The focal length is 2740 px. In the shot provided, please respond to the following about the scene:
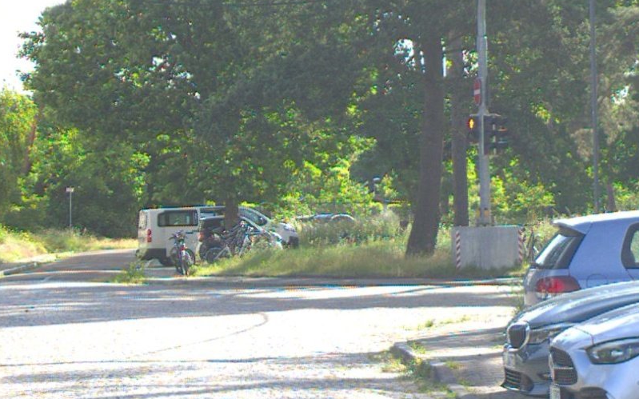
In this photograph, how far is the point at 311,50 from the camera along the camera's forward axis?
66.5 m

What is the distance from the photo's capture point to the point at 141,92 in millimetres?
78860

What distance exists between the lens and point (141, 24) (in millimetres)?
77060

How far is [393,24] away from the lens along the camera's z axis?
214 ft

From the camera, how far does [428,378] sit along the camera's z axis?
987 inches

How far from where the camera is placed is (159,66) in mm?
77542

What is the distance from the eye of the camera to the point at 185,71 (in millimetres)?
76840

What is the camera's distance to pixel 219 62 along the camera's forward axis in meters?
76.4
